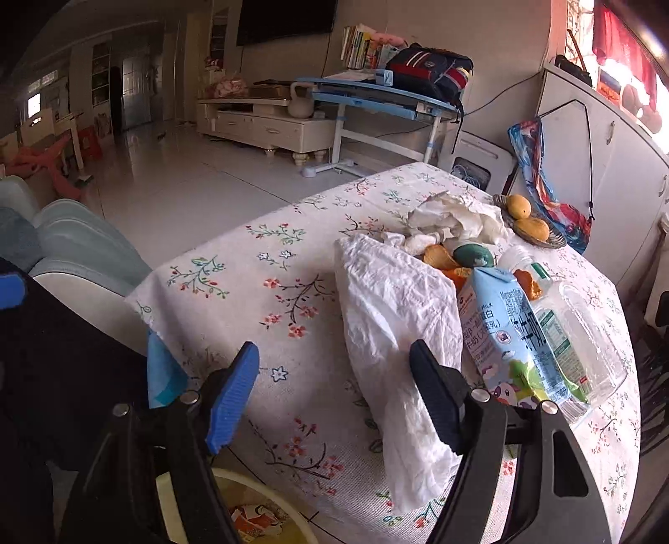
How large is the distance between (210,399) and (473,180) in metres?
1.309

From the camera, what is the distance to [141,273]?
46.8cm

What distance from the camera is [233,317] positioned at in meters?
0.153

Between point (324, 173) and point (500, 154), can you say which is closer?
point (500, 154)

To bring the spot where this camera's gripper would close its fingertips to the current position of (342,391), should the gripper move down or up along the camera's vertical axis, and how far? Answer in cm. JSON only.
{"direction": "down", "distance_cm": 2.3}

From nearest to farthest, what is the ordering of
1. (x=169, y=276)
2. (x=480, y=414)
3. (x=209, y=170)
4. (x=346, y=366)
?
1. (x=480, y=414)
2. (x=346, y=366)
3. (x=169, y=276)
4. (x=209, y=170)

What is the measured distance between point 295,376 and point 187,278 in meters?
0.110

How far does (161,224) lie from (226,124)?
1293mm

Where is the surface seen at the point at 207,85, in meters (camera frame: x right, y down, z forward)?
(-1.315, -2.019, 1.840)

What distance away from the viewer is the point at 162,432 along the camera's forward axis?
57 millimetres

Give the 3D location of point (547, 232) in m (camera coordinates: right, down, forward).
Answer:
(0.319, -0.073, 0.283)

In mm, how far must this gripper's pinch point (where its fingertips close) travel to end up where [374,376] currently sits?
25

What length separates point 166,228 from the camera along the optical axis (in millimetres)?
948

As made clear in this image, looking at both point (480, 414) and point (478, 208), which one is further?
point (478, 208)

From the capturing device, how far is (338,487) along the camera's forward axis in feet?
0.306

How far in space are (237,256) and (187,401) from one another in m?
0.143

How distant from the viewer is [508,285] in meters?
0.148

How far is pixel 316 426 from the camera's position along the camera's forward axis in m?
0.114

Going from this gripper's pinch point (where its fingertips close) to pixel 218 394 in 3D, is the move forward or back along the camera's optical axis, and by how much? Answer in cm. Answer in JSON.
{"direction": "back", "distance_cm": 5.5}

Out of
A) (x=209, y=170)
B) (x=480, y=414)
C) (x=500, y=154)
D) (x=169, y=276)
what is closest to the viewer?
(x=480, y=414)

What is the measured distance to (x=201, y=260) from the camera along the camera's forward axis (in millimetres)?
185

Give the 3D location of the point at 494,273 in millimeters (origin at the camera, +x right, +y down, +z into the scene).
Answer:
(111, -5, 154)

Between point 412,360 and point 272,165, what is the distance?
1641mm

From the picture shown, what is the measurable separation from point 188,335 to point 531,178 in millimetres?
1237

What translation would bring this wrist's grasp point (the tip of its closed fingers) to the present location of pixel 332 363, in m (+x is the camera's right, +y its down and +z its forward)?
(-0.002, 0.010, 0.013)

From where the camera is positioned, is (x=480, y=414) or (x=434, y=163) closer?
(x=480, y=414)

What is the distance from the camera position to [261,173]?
4.551ft
